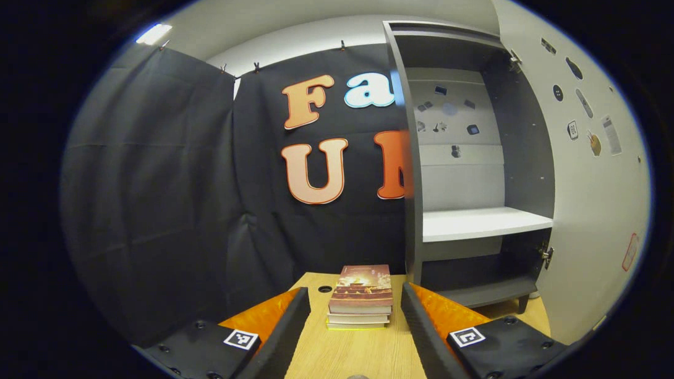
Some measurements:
<question>Taking depth into account, what's the distance between the spot at (274, 246) and the spot at (321, 174), in m? No need to be exact.</question>
<answer>0.48 metres</answer>
<question>The spot at (500, 116) vs the spot at (321, 174): is the first one farther from the camera? Return a boolean.</question>
<answer>False</answer>
<question>Which object has the greater depth, the spot at (302, 220) or the spot at (517, 163)?</question>
<answer>The spot at (302, 220)</answer>
<question>The spot at (336, 93) is how far from the camera, in m? No need to be exact.</question>
<answer>0.81 metres</answer>
